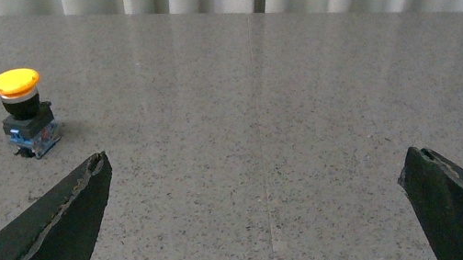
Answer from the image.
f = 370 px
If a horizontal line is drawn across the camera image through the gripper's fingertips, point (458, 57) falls above it.
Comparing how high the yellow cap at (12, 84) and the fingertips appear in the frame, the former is higher.
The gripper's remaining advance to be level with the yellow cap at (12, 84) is 18.9 cm.
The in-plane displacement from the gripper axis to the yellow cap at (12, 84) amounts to 18.2 cm left and 8.8 cm down.
